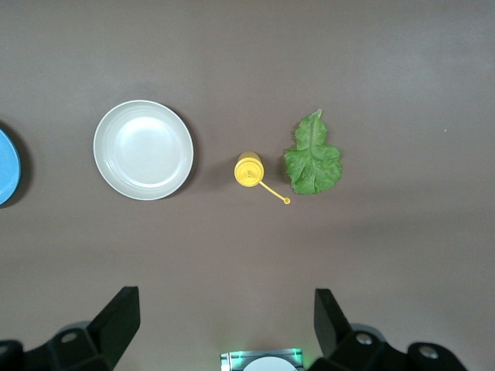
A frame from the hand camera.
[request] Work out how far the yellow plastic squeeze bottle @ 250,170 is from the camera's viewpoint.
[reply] Roughly 46.9 cm
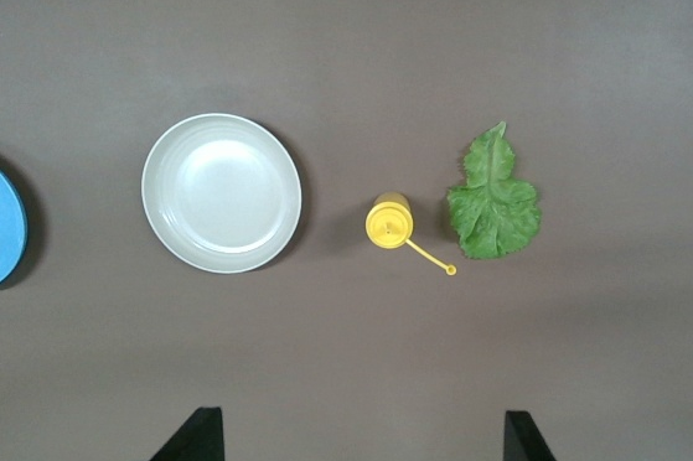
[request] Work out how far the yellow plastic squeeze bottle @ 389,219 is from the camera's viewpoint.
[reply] Roughly 47.0 cm
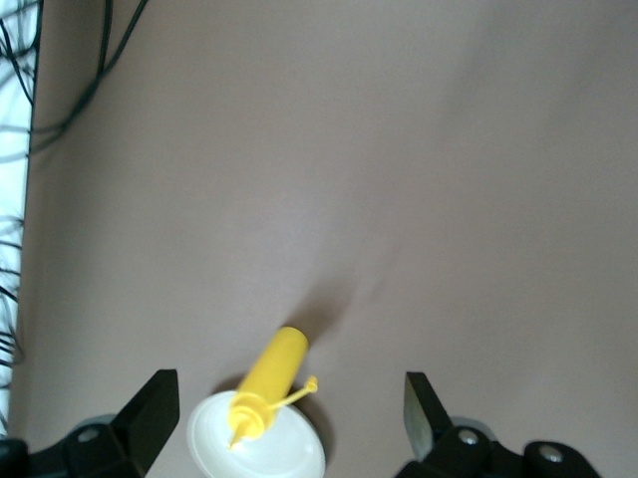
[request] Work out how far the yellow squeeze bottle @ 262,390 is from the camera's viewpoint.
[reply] Roughly 38.4 cm
